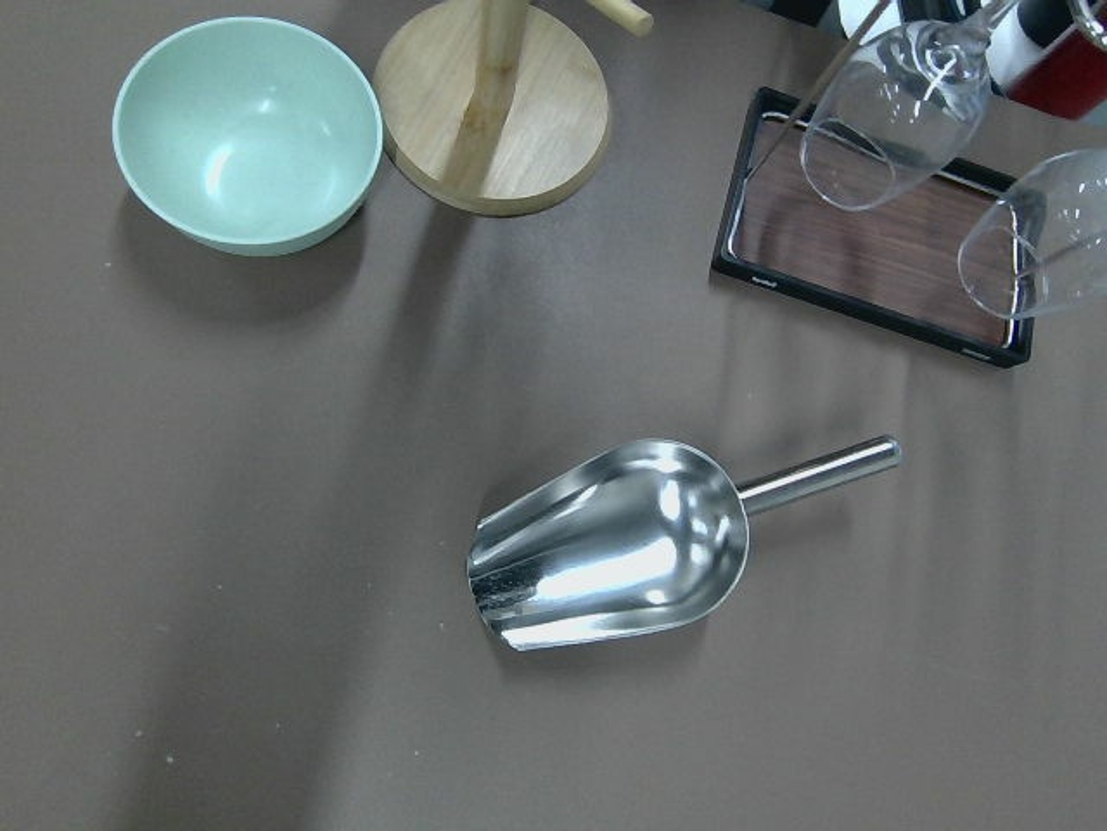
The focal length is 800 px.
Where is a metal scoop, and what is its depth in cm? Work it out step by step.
Position in the image: (628, 546)
Edge pixels: (475, 594), (900, 452)
Apparent size = √((900 - 475)² + (594 - 452)²) = 448 px
Real size ≈ 24.4 cm
Depth = focal length · real size / apparent size = 800 · 24.4 / 448 = 43.6 cm
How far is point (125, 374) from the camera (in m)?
0.433
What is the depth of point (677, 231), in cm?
51.2
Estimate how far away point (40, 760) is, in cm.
37.9
